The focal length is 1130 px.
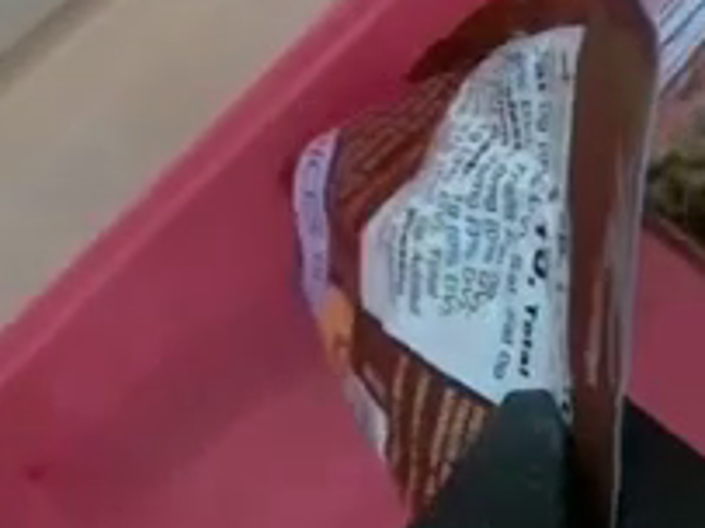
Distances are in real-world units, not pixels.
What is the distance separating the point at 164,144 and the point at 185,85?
1.1cm

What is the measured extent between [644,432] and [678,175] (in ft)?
0.084

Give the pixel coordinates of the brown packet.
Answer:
(491, 227)

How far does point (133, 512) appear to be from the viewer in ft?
0.701

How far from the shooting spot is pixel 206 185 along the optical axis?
0.198 m

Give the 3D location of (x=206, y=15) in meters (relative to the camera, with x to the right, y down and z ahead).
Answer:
(-0.024, -0.042, 0.191)

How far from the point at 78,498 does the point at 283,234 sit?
0.063m

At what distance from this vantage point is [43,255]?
20.0 centimetres

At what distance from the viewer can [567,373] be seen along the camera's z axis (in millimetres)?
102

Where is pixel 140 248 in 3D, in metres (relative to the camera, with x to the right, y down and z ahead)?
(-0.036, -0.003, 0.200)

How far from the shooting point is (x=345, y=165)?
164 mm

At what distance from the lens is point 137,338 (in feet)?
0.671

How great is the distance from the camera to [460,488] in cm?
8.2

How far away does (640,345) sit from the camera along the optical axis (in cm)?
20.9
